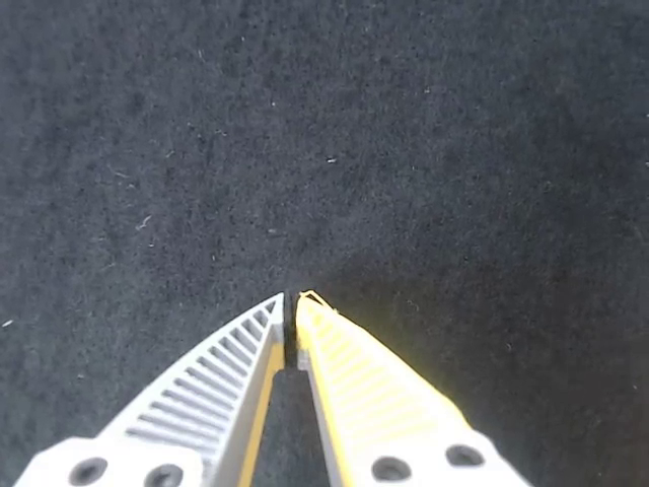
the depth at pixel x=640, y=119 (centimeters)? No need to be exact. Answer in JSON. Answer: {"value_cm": 15}
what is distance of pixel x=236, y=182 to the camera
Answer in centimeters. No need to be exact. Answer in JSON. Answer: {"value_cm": 15}
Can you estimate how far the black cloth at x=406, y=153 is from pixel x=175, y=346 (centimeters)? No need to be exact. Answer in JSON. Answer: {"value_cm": 10}
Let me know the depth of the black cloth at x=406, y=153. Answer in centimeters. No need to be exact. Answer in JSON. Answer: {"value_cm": 15}
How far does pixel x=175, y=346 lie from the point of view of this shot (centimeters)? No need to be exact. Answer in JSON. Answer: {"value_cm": 15}
